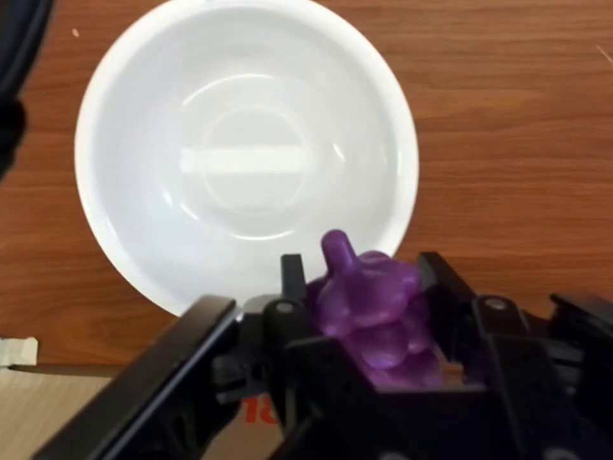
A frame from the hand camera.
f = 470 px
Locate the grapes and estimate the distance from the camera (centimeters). (373, 309), 16 cm
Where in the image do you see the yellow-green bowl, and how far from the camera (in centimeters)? I can't see the yellow-green bowl here.
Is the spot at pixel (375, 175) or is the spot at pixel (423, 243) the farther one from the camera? The spot at pixel (423, 243).
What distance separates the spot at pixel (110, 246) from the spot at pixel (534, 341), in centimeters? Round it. 28 cm.
